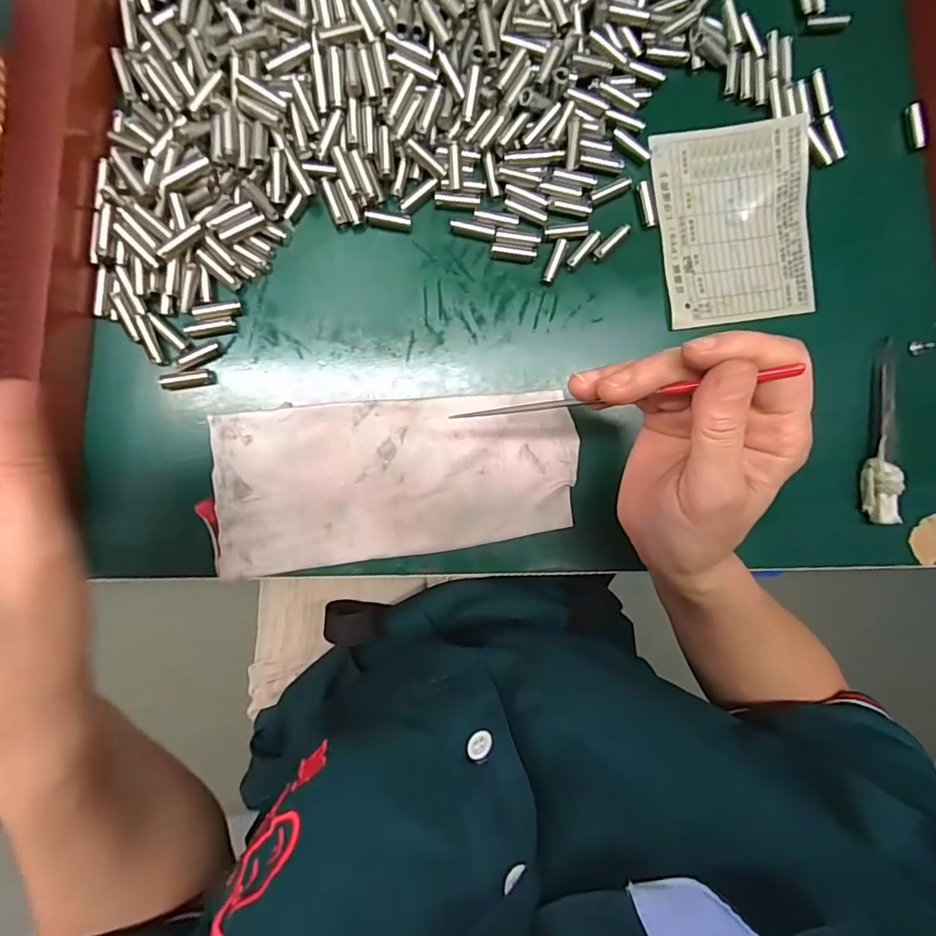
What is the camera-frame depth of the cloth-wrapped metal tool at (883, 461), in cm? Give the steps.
Opposite edges: (885, 340), (884, 525)
Real size across the line of sight ≈ 10.9 cm
Apparent size = √((885 - 884)² + (525 - 340)²) = 185 px
Focal length ≈ 530 px
Distance from the camera = focal length · real size / apparent size = 530 · 10.9 / 185 = 31.2 cm
